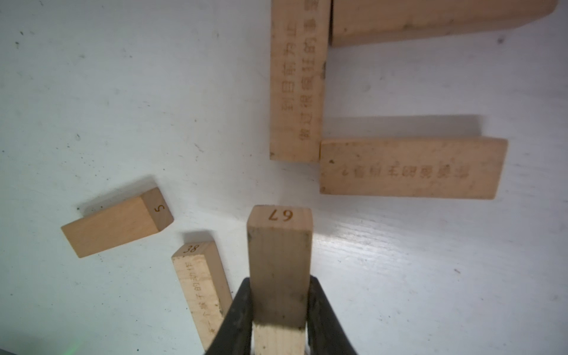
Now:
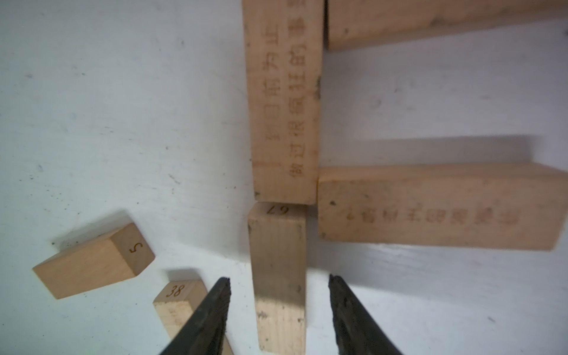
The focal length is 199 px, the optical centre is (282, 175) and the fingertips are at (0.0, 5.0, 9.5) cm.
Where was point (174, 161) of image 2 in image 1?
[201, 133]
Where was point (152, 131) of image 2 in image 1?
[184, 106]
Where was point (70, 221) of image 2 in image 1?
[98, 187]
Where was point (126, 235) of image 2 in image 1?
[152, 196]
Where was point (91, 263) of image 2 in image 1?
[119, 220]
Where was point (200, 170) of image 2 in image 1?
[223, 140]
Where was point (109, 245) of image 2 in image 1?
[138, 202]
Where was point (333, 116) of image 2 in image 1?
[333, 96]
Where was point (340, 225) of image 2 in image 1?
[337, 180]
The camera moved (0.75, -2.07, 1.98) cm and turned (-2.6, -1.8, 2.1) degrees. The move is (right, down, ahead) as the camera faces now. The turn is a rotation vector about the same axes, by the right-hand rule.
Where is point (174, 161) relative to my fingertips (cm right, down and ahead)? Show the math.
In image 1: (201, 133)
Lens distortion: small
Without the rotation = (201, 133) rotated by (2.6, 1.8, -2.1) degrees = (206, 127)
Disparity in y = 127 − 161 = -34 px
Pixels from centre = 127 − 175 = -48 px
Depth = (focal length × move down − pixels from centre × move ahead) ÷ disparity = (199 × (-2.07) − (-48) × 1.98) ÷ (-34) = (-411.93 − (-95.04)) ÷ (-34) = -316.89 ÷ (-34) = 9.3 cm
Right of the camera = (x − centre x) × depth ÷ focal length = (174 − 282) × 9.3 ÷ 199 = -5.0 cm
Down from the camera = (y − centre y) × depth ÷ focal length = (161 − 175) × 9.3 ÷ 199 = -0.7 cm
From the fingertips = (right, down, depth) − fingertips = (-5.0, -0.7, 9.3) − (0.0, 5.0, 9.5) = (-5.0, -5.7, -0.2) cm
If I closed now, would that point be between the fingertips? no
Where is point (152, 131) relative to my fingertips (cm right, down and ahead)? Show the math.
In image 1: (184, 106)
Lens distortion: small
Without the rotation = (184, 106) rotated by (2.6, 1.8, -2.1) degrees = (188, 100)
Disparity in x = 188 − 152 = 36 px
Pixels from centre = 188 − 282 = -94 px
Depth = (focal length × move right − pixels from centre × move ahead) ÷ disparity = (199 × 0.75 − (-94) × 1.98) ÷ 36 = (149.25 − (-186.12)) ÷ 36 = 335.37 ÷ 36 = 9.3 cm
Right of the camera ≈ -6.1 cm
Down from the camera ≈ -1.9 cm
From the fingertips = (right, down, depth) − fingertips = (-6.1, -1.9, 9.3) − (0.0, 5.0, 9.5) = (-6.1, -6.9, -0.2) cm
If I closed now, would that point be between the fingertips? no
